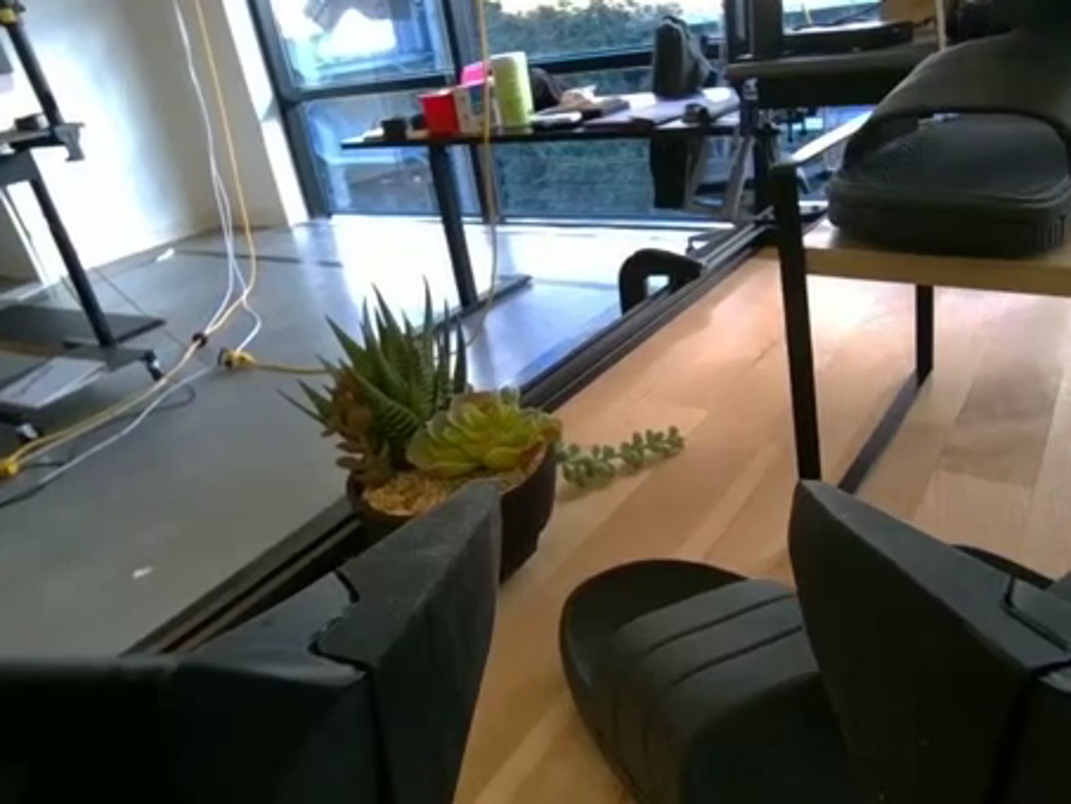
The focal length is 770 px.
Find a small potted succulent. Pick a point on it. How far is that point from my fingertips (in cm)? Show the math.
Where the fingertips would meet: pixel (651, 519), depth ≈ 11.0 cm
Small potted succulent: pixel (429, 433), depth ≈ 35.0 cm
Ahead = object depth - fingertip depth = 35.0 - 11.0 = 24.0 cm
Right of the fingertips ≈ -8.0 cm
Down from the fingertips ≈ 0.3 cm
Total distance = √(ahead² + right² + down²) = √(24.0² + (-8.0)² + 0.3²) = 25.3 cm
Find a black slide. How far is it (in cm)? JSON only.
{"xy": [956, 190], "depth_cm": 26.5}
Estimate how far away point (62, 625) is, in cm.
178.5
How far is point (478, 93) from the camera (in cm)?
250.9
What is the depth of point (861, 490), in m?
0.385
